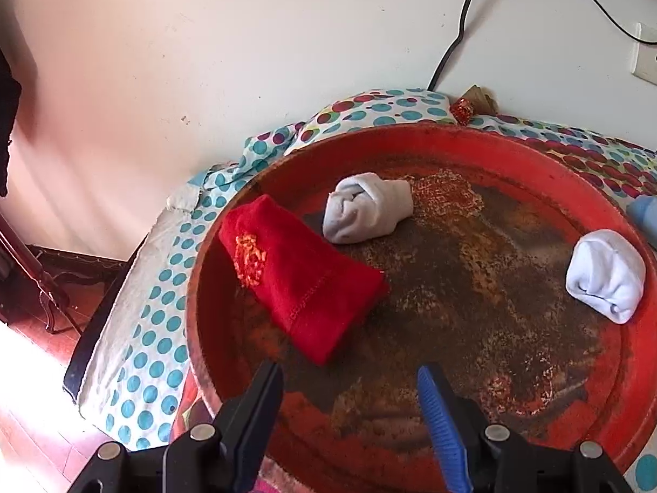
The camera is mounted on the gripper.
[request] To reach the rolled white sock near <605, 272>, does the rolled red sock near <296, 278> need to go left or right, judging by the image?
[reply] right
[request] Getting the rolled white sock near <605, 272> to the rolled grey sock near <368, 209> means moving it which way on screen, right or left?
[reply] left
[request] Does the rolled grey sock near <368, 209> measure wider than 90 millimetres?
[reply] no
